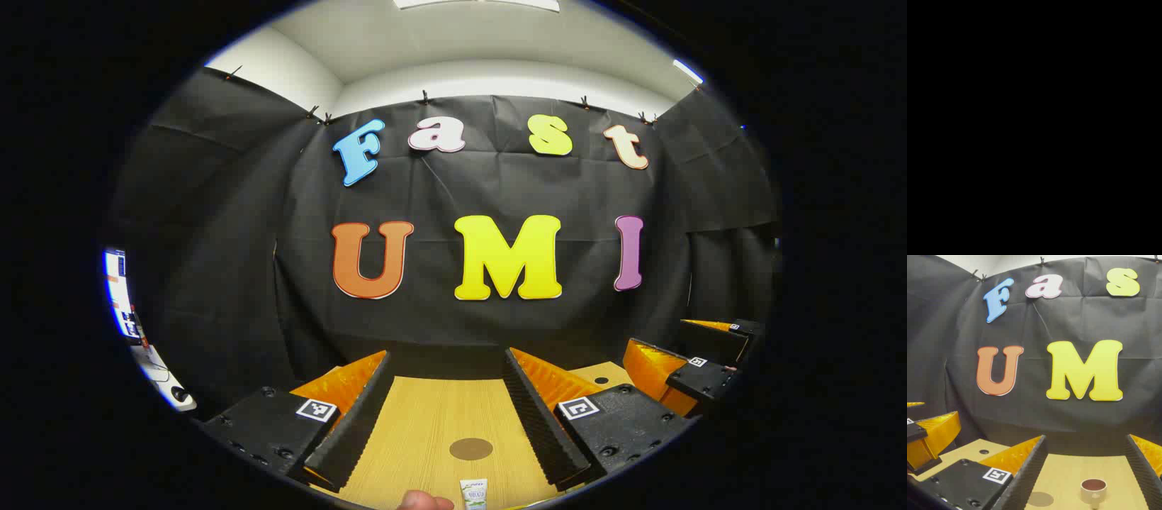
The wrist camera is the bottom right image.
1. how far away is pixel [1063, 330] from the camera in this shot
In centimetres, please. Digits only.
75.1
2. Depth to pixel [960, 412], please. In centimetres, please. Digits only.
96.2
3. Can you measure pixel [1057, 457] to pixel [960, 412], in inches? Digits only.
26.8
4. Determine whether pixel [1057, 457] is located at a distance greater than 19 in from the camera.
Yep
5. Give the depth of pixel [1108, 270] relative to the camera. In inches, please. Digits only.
25.8
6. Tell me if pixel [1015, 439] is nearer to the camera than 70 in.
Yep
